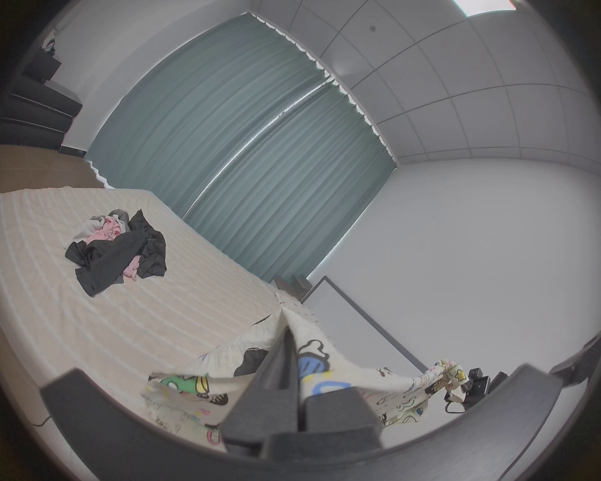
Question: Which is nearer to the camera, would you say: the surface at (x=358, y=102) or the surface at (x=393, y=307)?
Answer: surface at (x=393, y=307)

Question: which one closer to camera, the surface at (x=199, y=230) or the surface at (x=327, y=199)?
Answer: surface at (x=199, y=230)

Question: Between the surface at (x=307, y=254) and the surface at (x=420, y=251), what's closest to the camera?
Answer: surface at (x=420, y=251)

